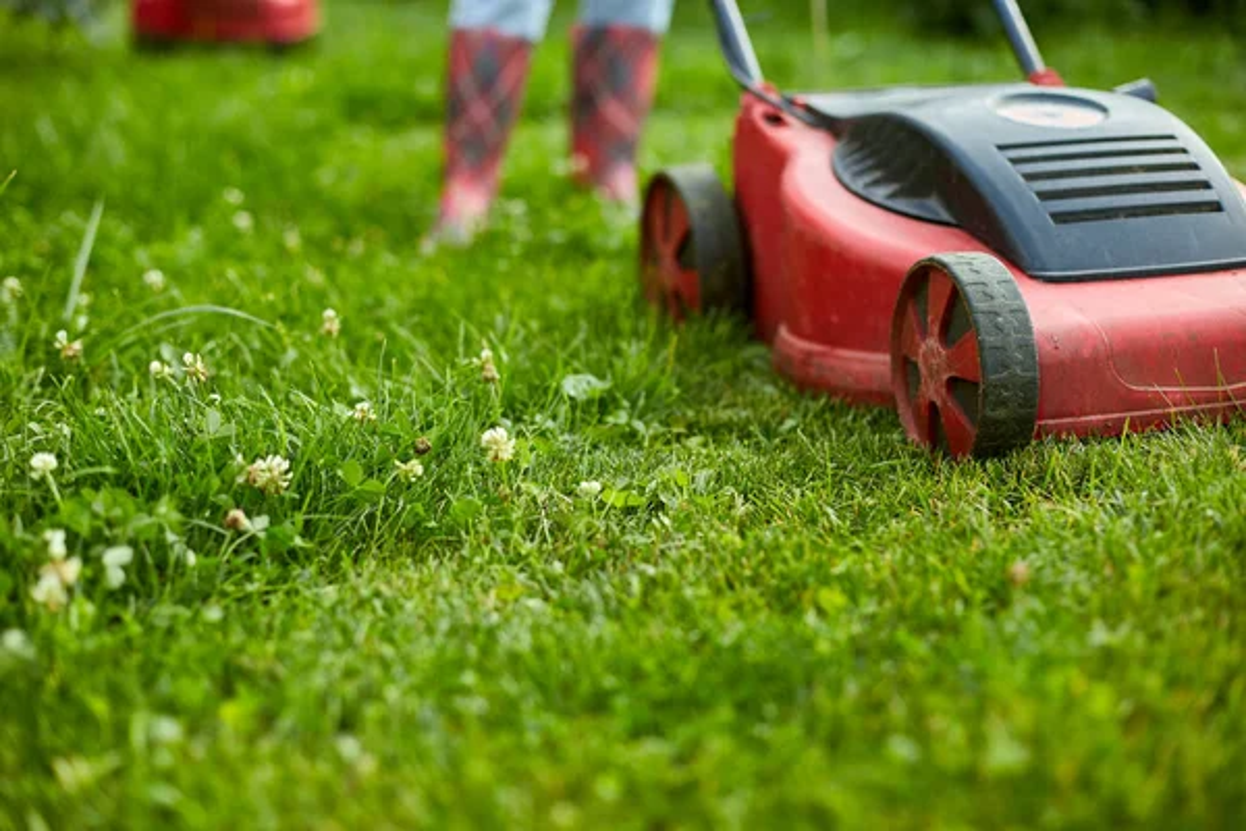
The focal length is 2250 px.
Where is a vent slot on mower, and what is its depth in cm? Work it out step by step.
Pixel: (1114, 177)
Edges: (1012, 165), (1213, 185)
Size in pixels = sqrt((1213 - 1012)^2 + (185 - 165)^2) = 202 px
True size: about 17.3 cm
Distance from the camera = focal length * true size / size in pixels = 2250 * 17.3 / 202 = 192.7 cm
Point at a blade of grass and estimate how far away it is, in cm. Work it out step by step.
Pixel: (84, 260)
Edges: (65, 320), (100, 200)
Size in pixels = sqrt((100 - 65)^2 + (320 - 200)^2) = 125 px
True size: about 11.9 cm
Distance from the camera = focal length * true size / size in pixels = 2250 * 11.9 / 125 = 214.2 cm
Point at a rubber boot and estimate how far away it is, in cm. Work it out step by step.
Pixel: (478, 125)
Edges: (457, 244), (495, 32)
Size in pixels = sqrt((495 - 457)^2 + (244 - 32)^2) = 215 px
True size: about 26.0 cm
Distance from the camera = focal length * true size / size in pixels = 2250 * 26.0 / 215 = 272.1 cm
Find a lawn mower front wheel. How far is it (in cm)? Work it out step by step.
Pixel: (964, 358)
Edges: (952, 254), (977, 456)
Size in pixels = sqrt((977 - 952)^2 + (456 - 254)^2) = 204 px
True size: about 16.3 cm
Distance from the camera = focal length * true size / size in pixels = 2250 * 16.3 / 204 = 179.8 cm
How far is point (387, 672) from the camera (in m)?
1.58
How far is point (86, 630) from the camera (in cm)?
160.3
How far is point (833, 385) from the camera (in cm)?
203.2
